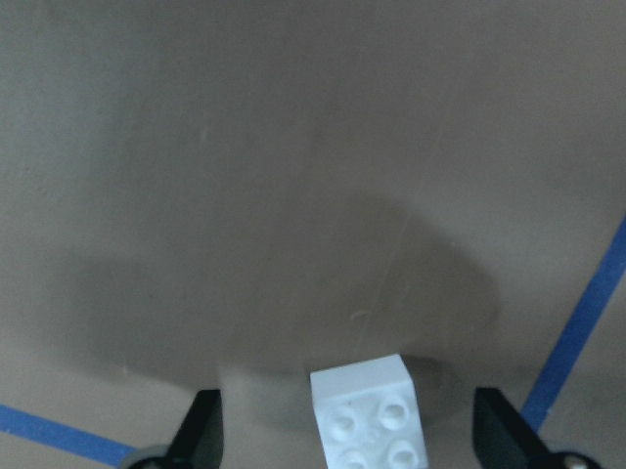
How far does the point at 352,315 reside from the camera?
0.514 ft

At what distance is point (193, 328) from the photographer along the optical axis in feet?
0.509

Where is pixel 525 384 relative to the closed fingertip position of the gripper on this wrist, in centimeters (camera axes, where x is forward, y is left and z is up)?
(0.5, -6.4, 0.3)

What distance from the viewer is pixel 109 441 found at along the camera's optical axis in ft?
0.533

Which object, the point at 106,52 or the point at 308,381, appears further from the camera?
the point at 308,381

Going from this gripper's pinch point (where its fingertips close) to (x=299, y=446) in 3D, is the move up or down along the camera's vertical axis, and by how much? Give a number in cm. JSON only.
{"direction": "down", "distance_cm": 2.0}

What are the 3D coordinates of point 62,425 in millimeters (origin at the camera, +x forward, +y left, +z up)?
(160, 91, -68)

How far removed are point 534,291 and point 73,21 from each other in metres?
0.172

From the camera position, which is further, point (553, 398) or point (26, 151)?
point (553, 398)

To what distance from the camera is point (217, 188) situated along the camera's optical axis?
0.146 meters

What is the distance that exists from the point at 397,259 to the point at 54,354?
12.2 centimetres

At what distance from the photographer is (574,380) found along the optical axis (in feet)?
0.542

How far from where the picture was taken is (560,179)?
15.0 centimetres

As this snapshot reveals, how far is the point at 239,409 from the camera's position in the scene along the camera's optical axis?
0.532ft

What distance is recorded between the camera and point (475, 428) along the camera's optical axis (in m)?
0.148

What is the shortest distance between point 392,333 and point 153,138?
0.103 metres

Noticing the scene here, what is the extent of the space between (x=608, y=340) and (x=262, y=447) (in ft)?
0.431

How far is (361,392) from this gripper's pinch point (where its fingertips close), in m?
0.017

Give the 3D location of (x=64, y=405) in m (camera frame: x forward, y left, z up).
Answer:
(0.159, 0.089, -0.061)

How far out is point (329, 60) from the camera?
5.50 inches

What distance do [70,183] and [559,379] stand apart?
18.2 centimetres

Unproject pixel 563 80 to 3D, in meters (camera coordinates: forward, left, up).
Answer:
(0.144, -0.079, 0.049)

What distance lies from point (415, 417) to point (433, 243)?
0.057 metres

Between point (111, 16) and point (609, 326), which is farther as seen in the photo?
point (609, 326)

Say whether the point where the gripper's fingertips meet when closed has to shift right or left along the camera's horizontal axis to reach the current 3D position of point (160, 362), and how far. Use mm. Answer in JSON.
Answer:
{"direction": "left", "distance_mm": 66}
